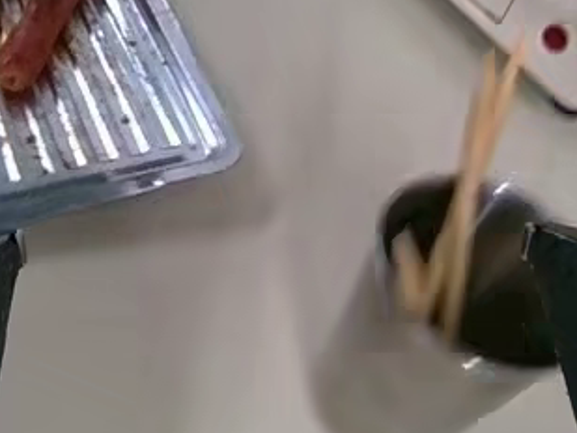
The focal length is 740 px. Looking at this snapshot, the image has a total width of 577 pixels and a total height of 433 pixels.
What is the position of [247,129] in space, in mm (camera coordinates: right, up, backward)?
(-19, 39, -326)

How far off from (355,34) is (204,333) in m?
0.205

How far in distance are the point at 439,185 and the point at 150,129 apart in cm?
14.1

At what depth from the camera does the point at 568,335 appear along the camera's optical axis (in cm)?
9.3

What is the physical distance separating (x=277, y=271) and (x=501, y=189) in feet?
0.341

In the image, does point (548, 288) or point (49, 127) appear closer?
point (548, 288)

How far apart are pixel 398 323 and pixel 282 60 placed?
0.651 feet

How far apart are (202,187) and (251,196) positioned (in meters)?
0.020

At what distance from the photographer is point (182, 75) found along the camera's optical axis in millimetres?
328

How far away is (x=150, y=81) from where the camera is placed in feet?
1.056

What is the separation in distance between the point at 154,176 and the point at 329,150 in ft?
0.274

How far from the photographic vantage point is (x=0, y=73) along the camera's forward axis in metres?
0.288

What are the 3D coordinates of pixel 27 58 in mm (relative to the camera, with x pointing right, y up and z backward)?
(-107, 64, -292)

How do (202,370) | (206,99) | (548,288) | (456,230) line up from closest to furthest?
(548,288) < (456,230) < (202,370) < (206,99)

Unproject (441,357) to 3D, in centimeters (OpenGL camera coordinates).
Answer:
(3.9, -3.6, -19.1)

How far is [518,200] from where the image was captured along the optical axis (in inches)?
8.18

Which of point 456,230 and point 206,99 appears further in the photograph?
point 206,99

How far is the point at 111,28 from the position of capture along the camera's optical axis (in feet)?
1.104

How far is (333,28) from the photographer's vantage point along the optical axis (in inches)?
15.49

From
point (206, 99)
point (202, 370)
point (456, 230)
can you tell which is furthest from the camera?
point (206, 99)

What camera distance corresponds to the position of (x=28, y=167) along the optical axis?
0.280m

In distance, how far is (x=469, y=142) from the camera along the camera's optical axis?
0.200 m
